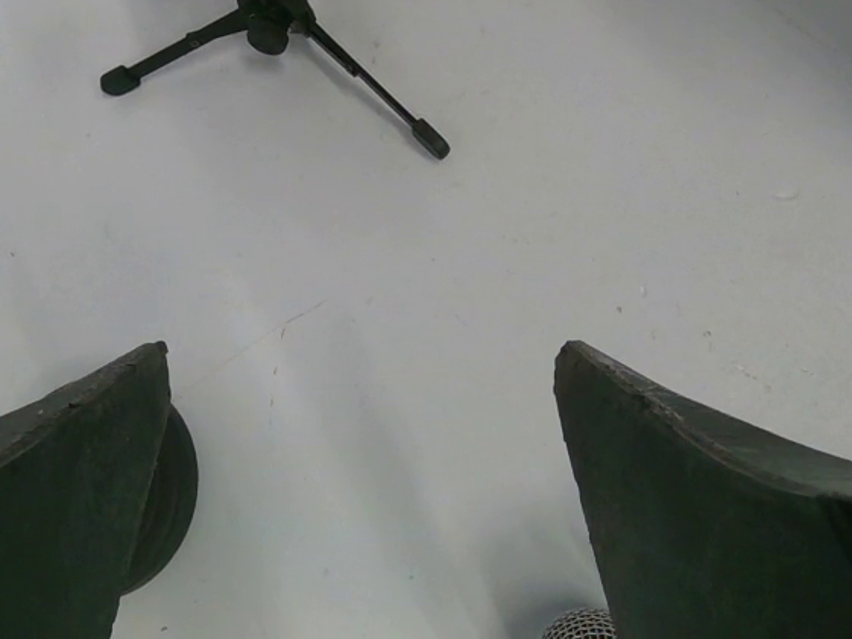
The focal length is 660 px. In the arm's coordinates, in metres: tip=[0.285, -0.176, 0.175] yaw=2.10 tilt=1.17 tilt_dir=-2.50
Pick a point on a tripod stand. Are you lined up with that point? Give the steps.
Tripod stand: at (272, 12)
Going straight down, the gripper lands at: (453, 414)
Error right in the picture ≈ -0.083 m
Error up in the picture ≈ 0.207 m
Picture right, in the arm's axes = (cos(yaw), sin(yaw)) = (cos(2.10), sin(2.10)) = (-0.505, 0.863)
Picture up, in the arm's axes = (-sin(yaw), cos(yaw)) = (-0.863, -0.505)
Move = error right * picture right + error up * picture up = -0.083 * (-0.505, 0.863) + 0.207 * (-0.863, -0.505) = (-0.137, -0.176) m
New position = tip + move = (0.285, -0.176) + (-0.137, -0.176) = (0.148, -0.352) m
Length of the move = sqrt((-0.137)^2 + (-0.176)^2) = 0.223 m
Lined up (within 0.02 m)? 0.223 >= 0.02, so no
